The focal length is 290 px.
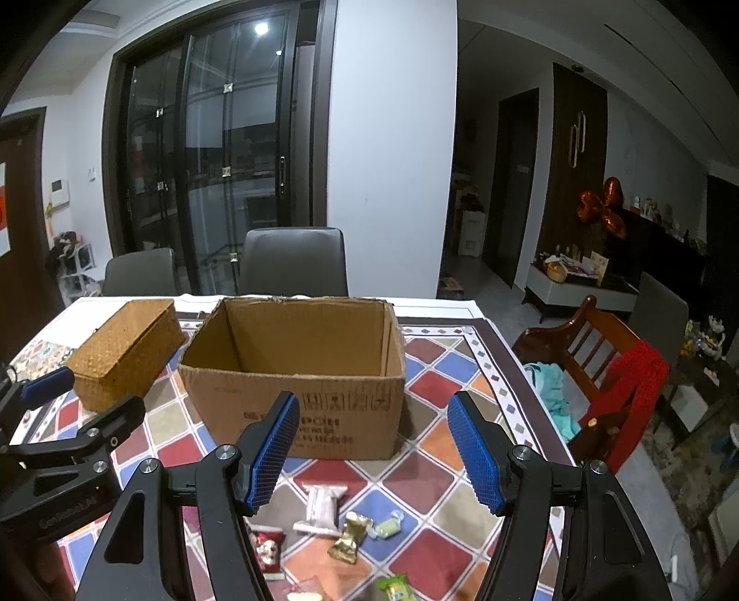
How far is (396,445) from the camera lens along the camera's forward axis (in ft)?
1.142

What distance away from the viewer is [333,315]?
375 millimetres

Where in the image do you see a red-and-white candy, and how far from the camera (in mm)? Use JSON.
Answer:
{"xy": [268, 550], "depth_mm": 196}

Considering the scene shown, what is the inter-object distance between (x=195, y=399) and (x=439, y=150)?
1361 millimetres

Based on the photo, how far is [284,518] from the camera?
247mm

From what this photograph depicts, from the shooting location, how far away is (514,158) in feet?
8.105

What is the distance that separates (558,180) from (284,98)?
6.985 feet

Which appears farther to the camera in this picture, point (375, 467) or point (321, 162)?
point (321, 162)

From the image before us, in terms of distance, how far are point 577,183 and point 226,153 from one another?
8.603ft

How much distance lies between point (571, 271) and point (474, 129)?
257.3 centimetres

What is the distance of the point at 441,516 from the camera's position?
258 millimetres

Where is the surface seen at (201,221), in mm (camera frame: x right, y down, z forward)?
(-1025, -578, 1406)

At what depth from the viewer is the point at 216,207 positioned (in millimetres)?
1368

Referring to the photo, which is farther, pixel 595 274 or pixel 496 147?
pixel 496 147

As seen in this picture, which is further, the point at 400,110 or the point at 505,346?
the point at 400,110

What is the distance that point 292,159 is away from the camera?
1.253m

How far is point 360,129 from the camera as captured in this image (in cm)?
110.4

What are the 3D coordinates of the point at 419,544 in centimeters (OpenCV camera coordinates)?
(4.9, 23.8, 22.9)
